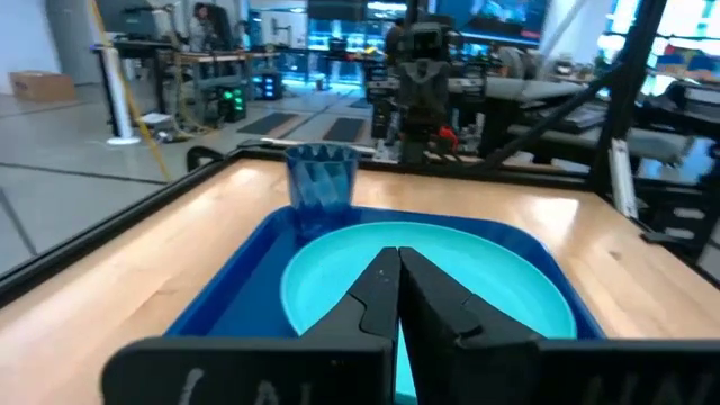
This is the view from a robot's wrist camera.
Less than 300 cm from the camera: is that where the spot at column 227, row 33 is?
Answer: No.
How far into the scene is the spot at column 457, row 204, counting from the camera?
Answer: 60.8 cm.
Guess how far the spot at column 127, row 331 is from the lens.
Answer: 30.9 cm.
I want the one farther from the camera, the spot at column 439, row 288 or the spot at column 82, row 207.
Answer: The spot at column 82, row 207.
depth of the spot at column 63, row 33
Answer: 525.3 cm.
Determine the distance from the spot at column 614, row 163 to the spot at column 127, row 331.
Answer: 77.3 cm.
